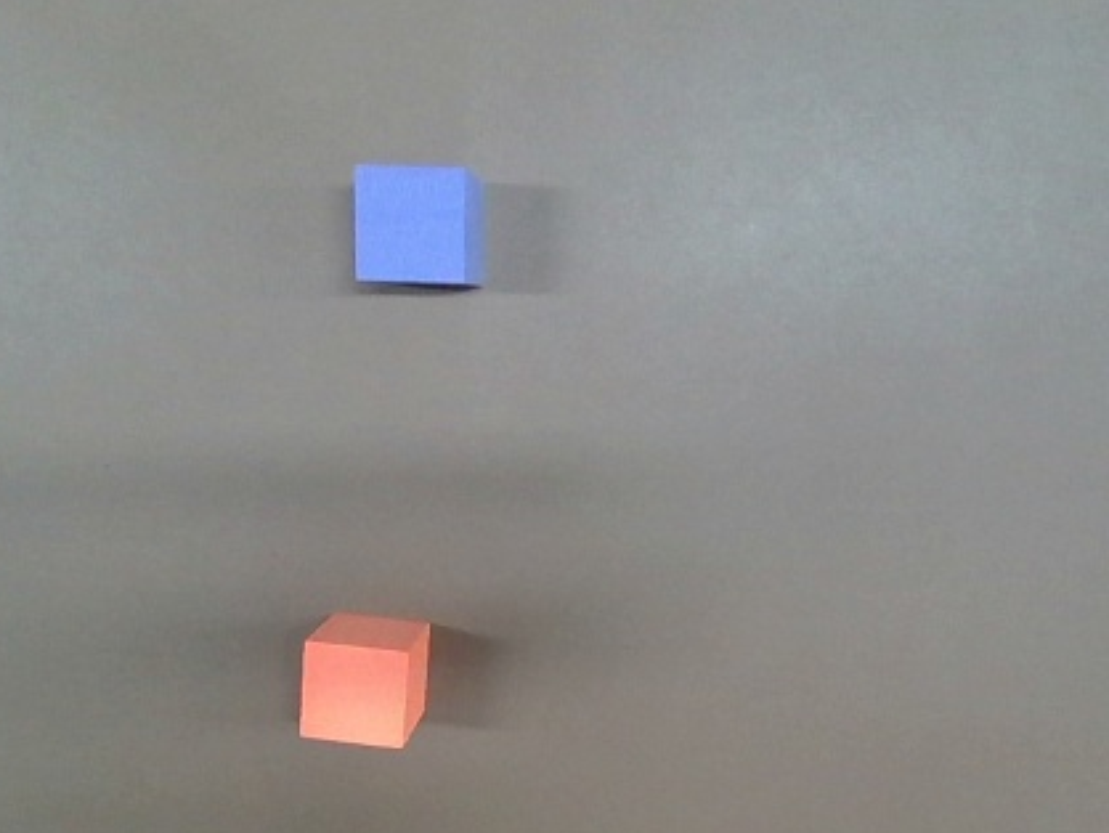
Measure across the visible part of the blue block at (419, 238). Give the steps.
Actual size: about 5.9 cm
Edges: (419, 168), (419, 282)
Apparent size = 282 - 168 = 114 px
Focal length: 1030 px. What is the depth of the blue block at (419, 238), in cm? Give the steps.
Depth = focal length * actual size / apparent size = 1030 * 5.9 / 114 = 53.3 cm
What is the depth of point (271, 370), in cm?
62.2
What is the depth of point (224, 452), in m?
0.633
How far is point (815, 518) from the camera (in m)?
0.627
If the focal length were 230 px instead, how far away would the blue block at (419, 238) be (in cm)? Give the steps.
Depth = focal length * actual size / apparent size = 230 * 5.9 / 114 = 11.9 cm
